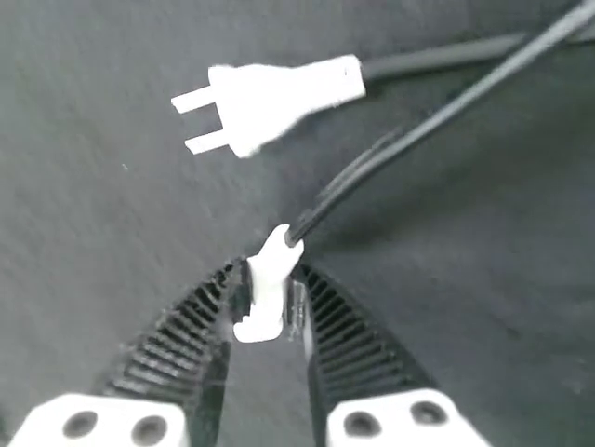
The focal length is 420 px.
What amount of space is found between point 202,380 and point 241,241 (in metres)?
0.06

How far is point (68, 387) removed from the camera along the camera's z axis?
18.8 centimetres

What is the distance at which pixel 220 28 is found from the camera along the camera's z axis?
0.412 feet

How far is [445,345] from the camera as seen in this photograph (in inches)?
5.35

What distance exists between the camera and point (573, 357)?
126 mm

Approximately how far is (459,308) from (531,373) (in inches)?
1.19

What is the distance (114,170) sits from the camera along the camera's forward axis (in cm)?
14.9

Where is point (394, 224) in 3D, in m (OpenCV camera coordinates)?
(0.031, 0.002, 0.129)

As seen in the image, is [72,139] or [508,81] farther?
[72,139]

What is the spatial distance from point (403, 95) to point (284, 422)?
12.5cm

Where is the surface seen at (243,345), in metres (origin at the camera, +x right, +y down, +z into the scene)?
(-0.018, 0.047, 0.156)

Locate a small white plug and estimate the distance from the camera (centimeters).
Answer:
(269, 265), 12.5 centimeters

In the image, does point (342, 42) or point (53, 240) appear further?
point (53, 240)

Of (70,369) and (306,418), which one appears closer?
(306,418)

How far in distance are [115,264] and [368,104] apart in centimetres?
11.0

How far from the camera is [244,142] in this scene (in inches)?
4.77

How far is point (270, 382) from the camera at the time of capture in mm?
158

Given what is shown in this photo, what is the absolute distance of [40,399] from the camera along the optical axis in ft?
0.64
